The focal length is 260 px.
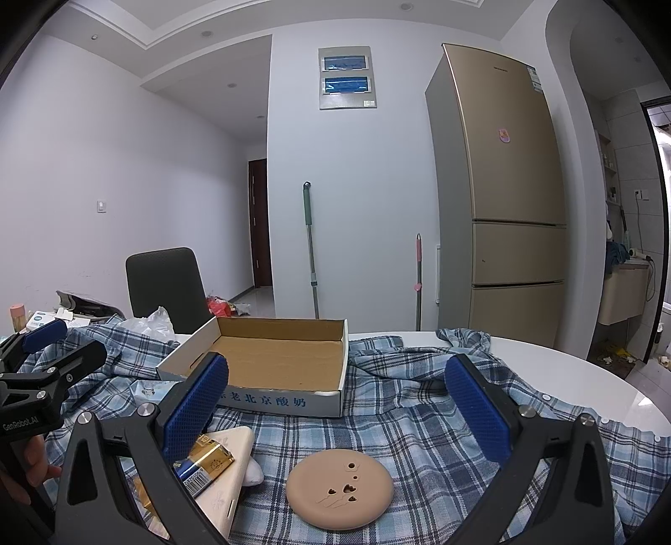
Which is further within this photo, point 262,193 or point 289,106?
point 262,193

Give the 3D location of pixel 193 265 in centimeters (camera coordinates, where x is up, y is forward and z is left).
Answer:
(6.5, 102.6, 62.6)

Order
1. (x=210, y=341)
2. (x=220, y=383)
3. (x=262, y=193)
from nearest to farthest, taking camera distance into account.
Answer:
(x=220, y=383)
(x=210, y=341)
(x=262, y=193)

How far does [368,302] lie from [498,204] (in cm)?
86.3

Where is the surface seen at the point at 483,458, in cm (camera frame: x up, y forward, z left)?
(-16.0, 16.2, -13.4)

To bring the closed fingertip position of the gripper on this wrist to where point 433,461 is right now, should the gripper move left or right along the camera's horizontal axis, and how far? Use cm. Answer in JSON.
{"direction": "right", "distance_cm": 8.4}

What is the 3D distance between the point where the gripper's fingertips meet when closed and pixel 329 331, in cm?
29.3

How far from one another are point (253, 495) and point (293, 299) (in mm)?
1328

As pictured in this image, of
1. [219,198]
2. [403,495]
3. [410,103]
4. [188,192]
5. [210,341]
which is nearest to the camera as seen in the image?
[403,495]

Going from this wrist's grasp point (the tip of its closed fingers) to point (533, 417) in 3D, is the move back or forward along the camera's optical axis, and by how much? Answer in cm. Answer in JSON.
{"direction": "back", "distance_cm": 7.7}

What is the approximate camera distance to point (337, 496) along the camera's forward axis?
136mm

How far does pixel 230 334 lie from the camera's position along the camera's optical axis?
43.6 centimetres

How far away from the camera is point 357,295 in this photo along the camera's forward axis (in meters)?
1.424

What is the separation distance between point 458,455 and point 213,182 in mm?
3432

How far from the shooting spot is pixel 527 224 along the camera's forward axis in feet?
2.601

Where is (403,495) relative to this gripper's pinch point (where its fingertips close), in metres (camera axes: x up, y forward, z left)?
(-0.133, 0.014, -0.053)

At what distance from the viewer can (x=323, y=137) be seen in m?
1.277

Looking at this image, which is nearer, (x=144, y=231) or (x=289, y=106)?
(x=289, y=106)

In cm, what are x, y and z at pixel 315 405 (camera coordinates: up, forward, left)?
(-13.0, 24.5, 1.9)

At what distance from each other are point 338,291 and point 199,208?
213.1cm

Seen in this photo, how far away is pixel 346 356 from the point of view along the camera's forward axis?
0.302 meters

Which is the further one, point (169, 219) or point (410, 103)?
point (169, 219)

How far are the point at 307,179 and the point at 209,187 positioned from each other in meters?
2.082

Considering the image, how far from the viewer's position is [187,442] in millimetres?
62

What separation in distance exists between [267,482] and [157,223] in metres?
2.423

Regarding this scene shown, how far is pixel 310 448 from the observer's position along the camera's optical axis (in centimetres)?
20.5

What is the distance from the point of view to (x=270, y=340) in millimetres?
429
